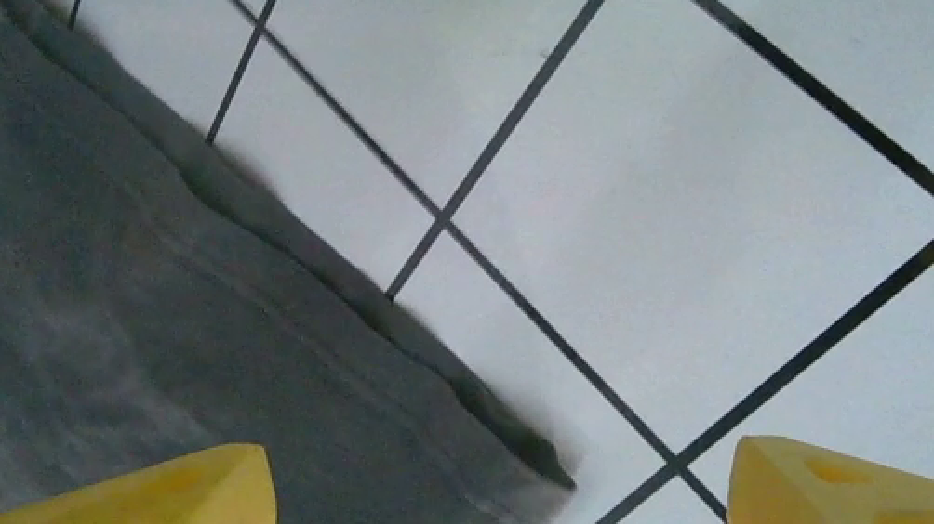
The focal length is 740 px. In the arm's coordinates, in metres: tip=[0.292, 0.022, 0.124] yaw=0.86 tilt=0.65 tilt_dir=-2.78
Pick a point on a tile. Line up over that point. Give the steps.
Tile: pixel (726, 220)
Going straight down, the gripper lands at: (744, 276)
Gap right in the image ~ -0.005 m
Gap up in the image ~ 0.015 m
Image right, in the arm's axes = (cos(yaw), sin(yaw)) = (cos(0.86), sin(0.86)) = (0.652, 0.758)
Image up, in the arm's axes = (-sin(yaw), cos(yaw)) = (-0.758, 0.652)
Move = gap right * image right + gap up * image up = -0.005 * (0.652, 0.758) + 0.015 * (-0.758, 0.652) = (-0.015, 0.006) m
Target = tip + move = (0.292, 0.022) + (-0.015, 0.006) = (0.277, 0.028) m
Length of the move = sqrt((-0.015)**2 + 0.006**2) = 0.016 m
Lined up before the move (within 0.02 m)? 0.016 < 0.02, so yes
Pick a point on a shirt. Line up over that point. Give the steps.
Shirt: pixel (75, 311)
Going straight down, the gripper lands at: (744, 276)
Gap right in the image ~ -0.282 m
Gap up in the image ~ -0.048 m
Image right, in the arm's axes = (cos(yaw), sin(yaw)) = (cos(0.86), sin(0.86)) = (0.652, 0.758)
Image up, in the arm's axes = (-sin(yaw), cos(yaw)) = (-0.758, 0.652)
Move = gap right * image right + gap up * image up = -0.282 * (0.652, 0.758) + (-0.048) * (-0.758, 0.652) = (-0.147, -0.245) m
Target = tip + move = (0.292, 0.022) + (-0.147, -0.245) = (0.145, -0.223) m
Length of the move = sqrt((-0.147)**2 + (-0.245)**2) = 0.286 m
Lined up before the move (within 0.02 m)? 0.286 >= 0.02, so no
